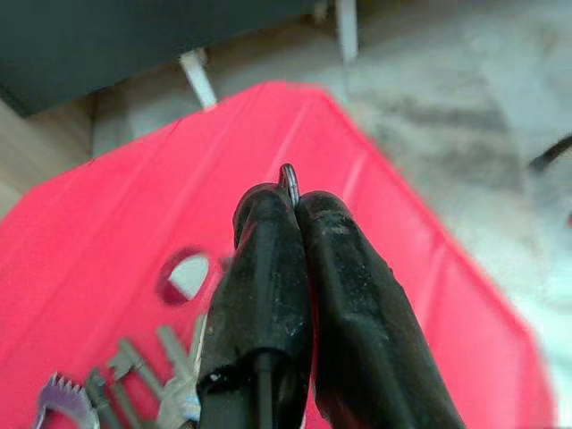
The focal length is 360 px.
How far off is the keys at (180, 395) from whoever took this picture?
Around 13.9 cm
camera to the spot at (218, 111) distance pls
Around 25.2 cm
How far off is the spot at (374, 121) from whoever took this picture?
Around 83.2 cm
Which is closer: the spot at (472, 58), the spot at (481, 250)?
The spot at (481, 250)
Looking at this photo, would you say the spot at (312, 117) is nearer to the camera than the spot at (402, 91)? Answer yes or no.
Yes
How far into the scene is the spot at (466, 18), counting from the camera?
Around 94.0 cm
